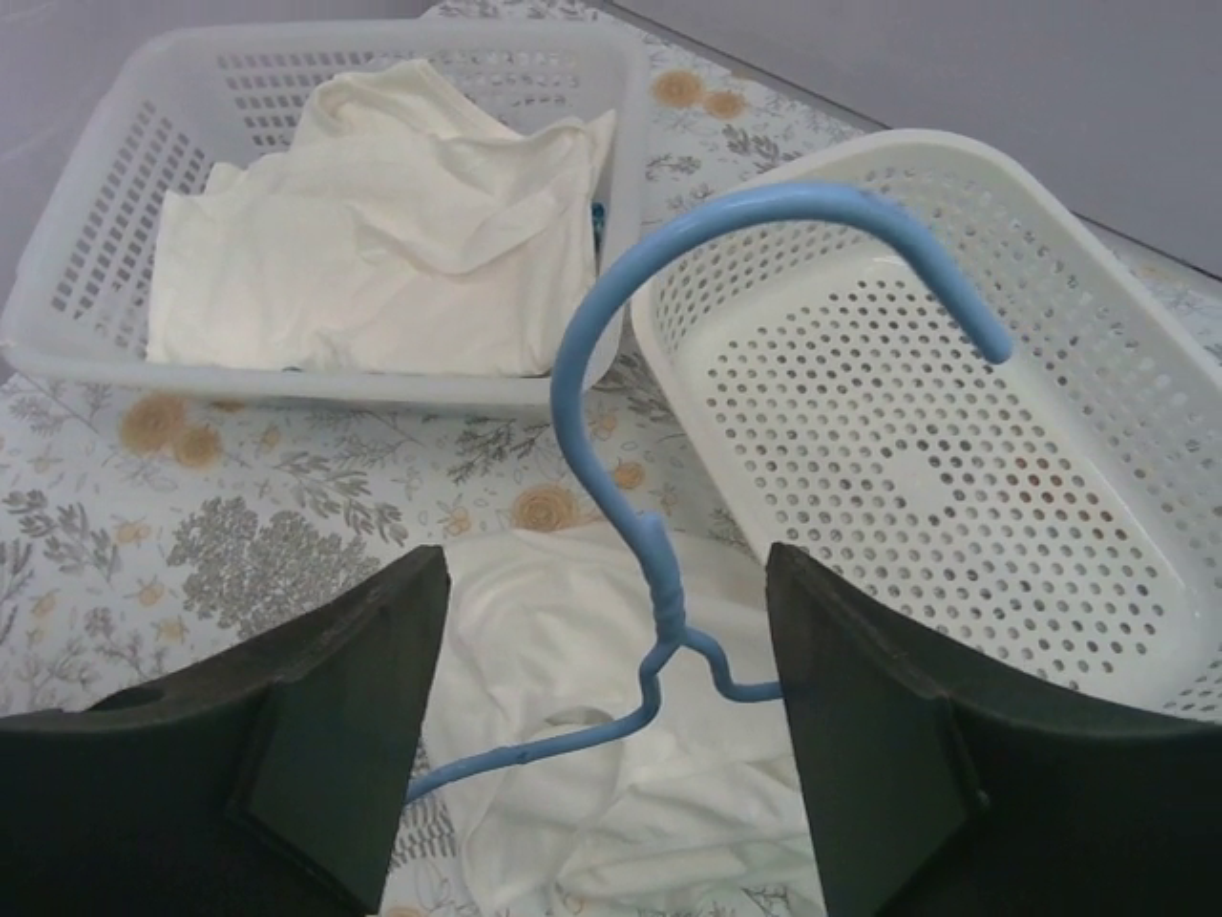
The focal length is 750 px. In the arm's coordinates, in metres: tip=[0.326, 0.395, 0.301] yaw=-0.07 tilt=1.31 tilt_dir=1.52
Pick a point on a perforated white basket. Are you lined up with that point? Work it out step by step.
Perforated white basket: pixel (1028, 505)
Spot straight below the gripper: (660, 722)
Gap right in the image ≈ 0.213 m
Gap up in the image ≈ 0.114 m
Image right, in the arm's axes = (cos(yaw), sin(yaw)) = (cos(-0.07), sin(-0.07)) = (0.998, -0.070)
Image up, in the arm's axes = (-sin(yaw), cos(yaw)) = (0.070, 0.998)
Move = gap right · image right + gap up · image up = 0.213 · (0.998, -0.070) + 0.114 · (0.070, 0.998) = (0.221, 0.099) m
Goal = tip + move = (0.326, 0.395) + (0.221, 0.099) = (0.547, 0.494) m
Distance to move = √(0.221² + 0.099²) = 0.242 m
Lined up (within 0.02 m)? 0.242 ≥ 0.02, so no
